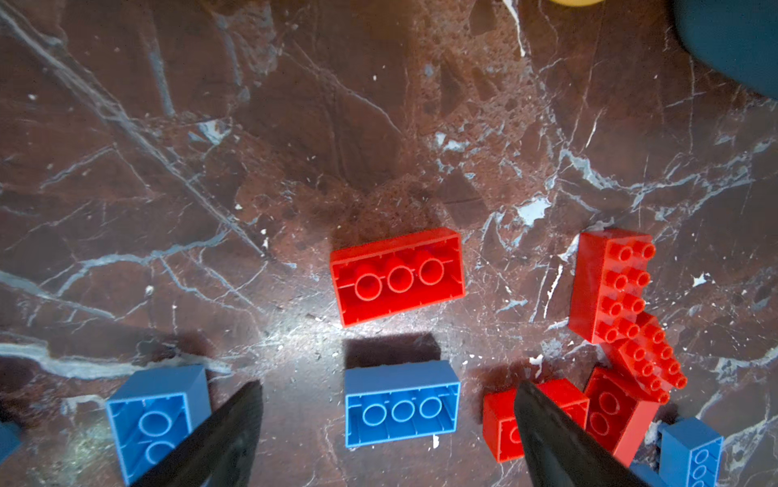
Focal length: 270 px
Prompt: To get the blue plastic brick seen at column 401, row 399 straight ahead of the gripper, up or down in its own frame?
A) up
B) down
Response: B)

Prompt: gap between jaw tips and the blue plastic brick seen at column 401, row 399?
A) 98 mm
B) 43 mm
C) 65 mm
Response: C)

